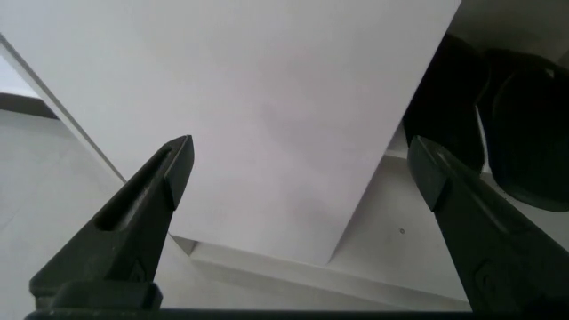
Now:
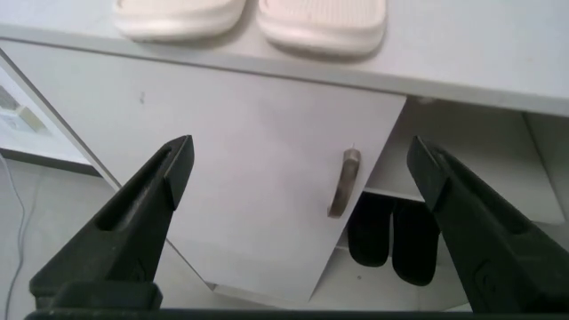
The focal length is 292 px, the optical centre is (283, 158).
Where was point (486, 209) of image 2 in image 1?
on the gripper
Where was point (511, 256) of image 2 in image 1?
on the gripper
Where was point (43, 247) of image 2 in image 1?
out of view
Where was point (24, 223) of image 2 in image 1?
out of view
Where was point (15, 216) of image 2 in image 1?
out of view
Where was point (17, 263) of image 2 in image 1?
out of view
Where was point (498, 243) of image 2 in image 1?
on the gripper
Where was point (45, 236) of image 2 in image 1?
out of view
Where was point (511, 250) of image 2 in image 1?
on the gripper
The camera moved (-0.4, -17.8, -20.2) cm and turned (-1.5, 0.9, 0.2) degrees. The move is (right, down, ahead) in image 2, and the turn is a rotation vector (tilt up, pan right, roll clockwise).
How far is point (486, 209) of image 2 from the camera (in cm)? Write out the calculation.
In image 1: it moves with the camera, so can't triangulate
Depth: about 8.7 cm
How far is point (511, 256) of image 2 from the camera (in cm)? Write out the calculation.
In image 1: it moves with the camera, so can't triangulate
Depth: about 7.2 cm
